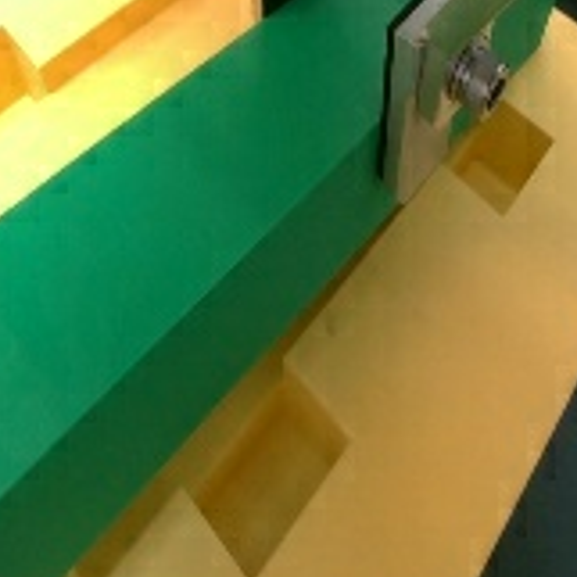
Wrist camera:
Of the two, the spot at pixel x=223, y=342 and the spot at pixel x=8, y=424, the farther is the spot at pixel x=223, y=342.
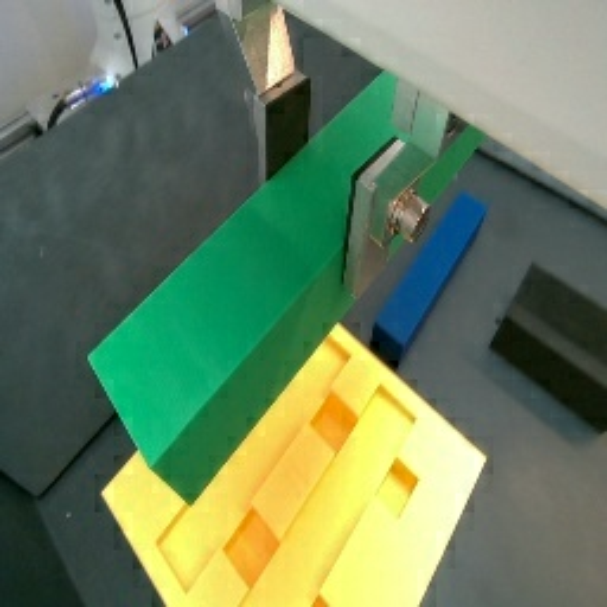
Of the two, the spot at pixel x=371, y=136 and the spot at pixel x=437, y=451, the farther is the spot at pixel x=437, y=451.
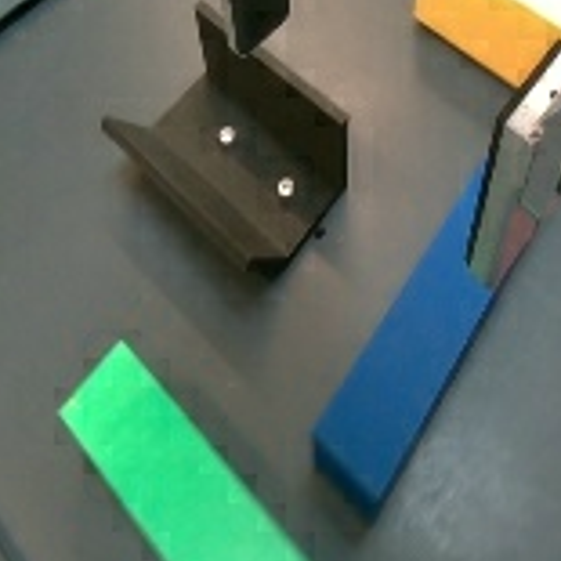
Of the two, the spot at pixel x=305, y=117 and the spot at pixel x=168, y=12, the farther is the spot at pixel x=168, y=12.
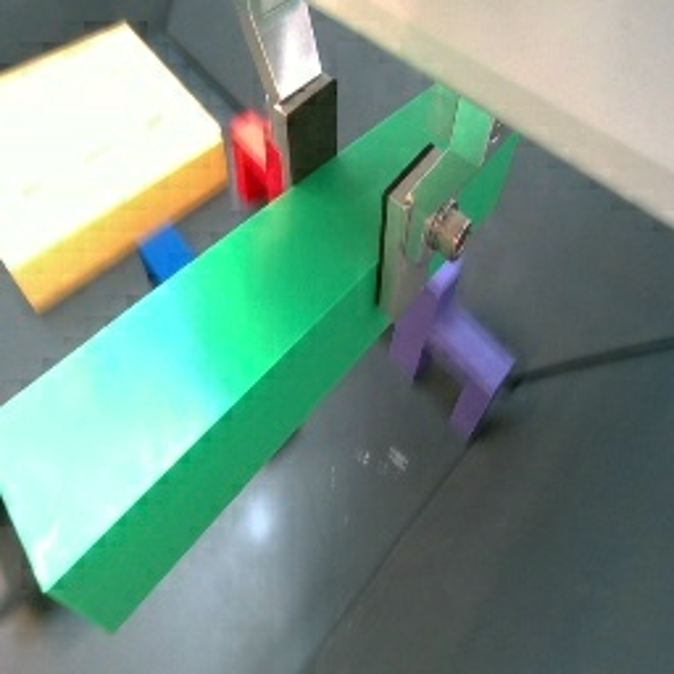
Of the two, the spot at pixel x=641, y=541 and the spot at pixel x=283, y=369, the farther is the spot at pixel x=641, y=541.
